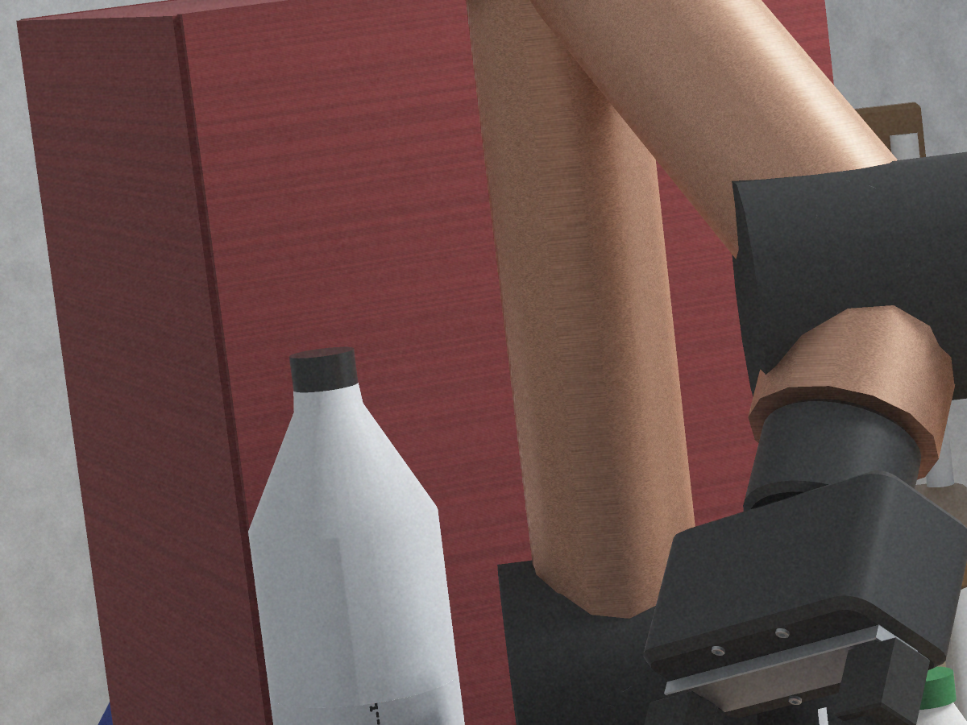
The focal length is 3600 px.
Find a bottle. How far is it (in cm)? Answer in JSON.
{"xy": [350, 567], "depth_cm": 161.8}
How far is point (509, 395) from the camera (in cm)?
174.1
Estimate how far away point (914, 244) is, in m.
1.353
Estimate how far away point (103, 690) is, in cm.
437.2
